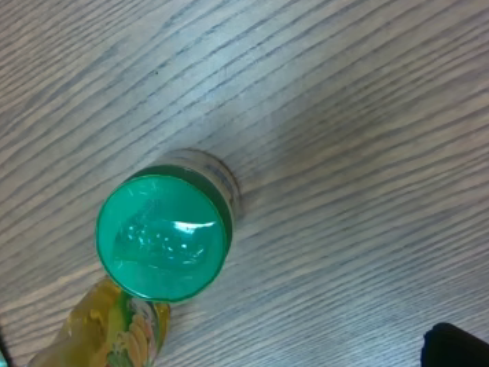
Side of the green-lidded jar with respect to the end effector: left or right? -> Left, that's it.
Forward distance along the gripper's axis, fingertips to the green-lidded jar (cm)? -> 11.2 cm or so.
